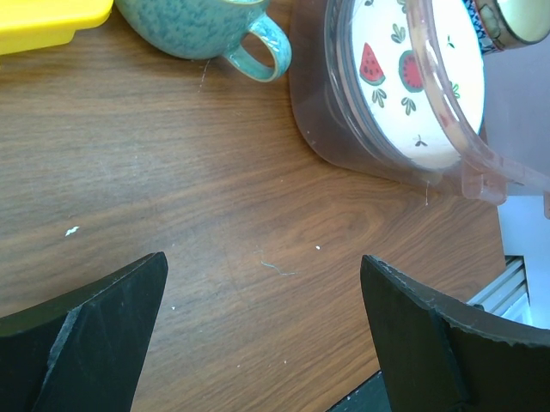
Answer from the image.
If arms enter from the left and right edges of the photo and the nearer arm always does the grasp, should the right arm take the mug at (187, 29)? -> no
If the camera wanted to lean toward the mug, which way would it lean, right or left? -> left
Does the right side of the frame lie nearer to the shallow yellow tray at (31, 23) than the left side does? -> no
